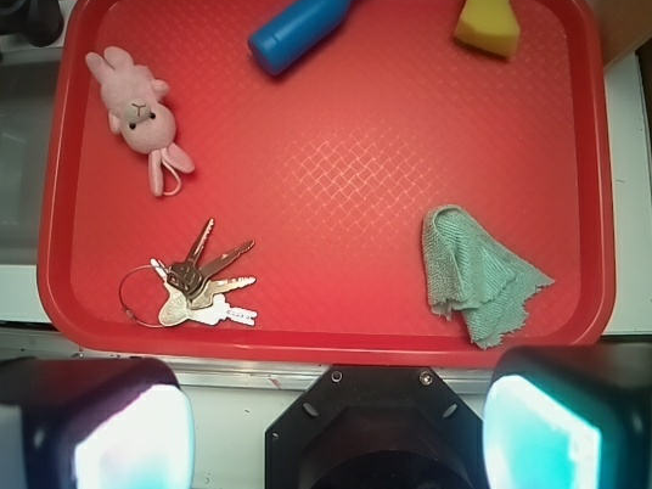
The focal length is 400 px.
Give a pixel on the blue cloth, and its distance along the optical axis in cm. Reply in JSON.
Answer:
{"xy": [477, 275], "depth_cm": 27.0}

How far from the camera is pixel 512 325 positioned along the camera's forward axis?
28.1 cm

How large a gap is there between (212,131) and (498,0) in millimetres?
240

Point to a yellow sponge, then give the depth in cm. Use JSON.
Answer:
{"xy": [487, 15], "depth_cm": 29.2}

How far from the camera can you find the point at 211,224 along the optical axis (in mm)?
293

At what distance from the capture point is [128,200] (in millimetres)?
296

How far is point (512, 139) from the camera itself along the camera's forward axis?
0.995 feet

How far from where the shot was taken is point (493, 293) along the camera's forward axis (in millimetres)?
271

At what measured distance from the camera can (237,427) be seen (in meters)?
0.288

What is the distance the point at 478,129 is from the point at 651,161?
0.147 meters

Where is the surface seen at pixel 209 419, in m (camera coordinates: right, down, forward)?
(-0.084, 0.127, 0.288)

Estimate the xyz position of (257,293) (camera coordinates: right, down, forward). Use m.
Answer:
(-0.050, 0.036, 0.291)

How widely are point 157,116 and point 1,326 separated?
210 millimetres

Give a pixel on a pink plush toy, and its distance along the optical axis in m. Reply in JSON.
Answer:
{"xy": [140, 119], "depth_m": 0.278}

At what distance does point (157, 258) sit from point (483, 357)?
0.244 metres

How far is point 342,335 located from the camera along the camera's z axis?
289 millimetres

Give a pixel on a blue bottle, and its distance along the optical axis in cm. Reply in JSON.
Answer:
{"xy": [307, 22], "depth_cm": 28.7}

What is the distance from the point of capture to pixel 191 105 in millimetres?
301

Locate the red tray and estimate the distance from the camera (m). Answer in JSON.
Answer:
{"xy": [318, 335], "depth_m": 0.288}
